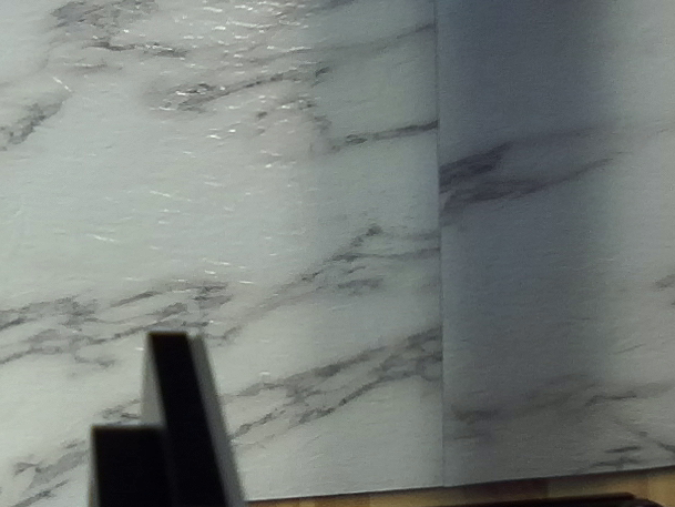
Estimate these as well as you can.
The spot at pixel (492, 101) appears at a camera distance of 580 millimeters.
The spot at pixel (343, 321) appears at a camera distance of 571 millimeters.
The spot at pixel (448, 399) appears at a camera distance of 590 millimeters.
